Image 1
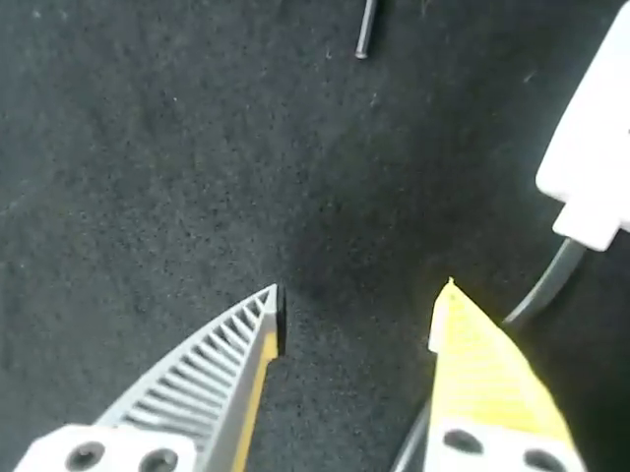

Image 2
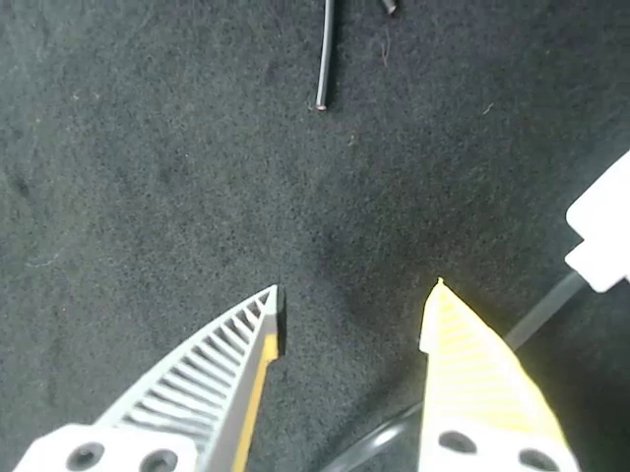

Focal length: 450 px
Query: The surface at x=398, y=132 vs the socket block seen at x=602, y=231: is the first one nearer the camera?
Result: no
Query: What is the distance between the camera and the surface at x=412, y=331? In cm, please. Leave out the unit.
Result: 13.4
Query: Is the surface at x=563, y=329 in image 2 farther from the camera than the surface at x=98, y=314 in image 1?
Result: no
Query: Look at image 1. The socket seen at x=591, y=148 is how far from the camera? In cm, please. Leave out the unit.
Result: 9.6
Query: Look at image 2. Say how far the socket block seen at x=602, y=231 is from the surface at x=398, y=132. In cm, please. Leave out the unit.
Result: 5.8
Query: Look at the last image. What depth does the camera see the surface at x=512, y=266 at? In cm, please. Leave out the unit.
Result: 12.6
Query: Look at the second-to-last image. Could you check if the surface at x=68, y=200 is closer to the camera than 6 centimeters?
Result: no
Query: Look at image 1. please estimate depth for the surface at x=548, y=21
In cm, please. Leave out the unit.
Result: 10.7
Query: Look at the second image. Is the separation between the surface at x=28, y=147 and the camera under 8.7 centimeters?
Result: no
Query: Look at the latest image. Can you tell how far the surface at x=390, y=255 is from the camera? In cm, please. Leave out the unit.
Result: 13.4
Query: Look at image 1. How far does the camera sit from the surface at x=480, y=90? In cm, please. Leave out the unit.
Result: 11.3
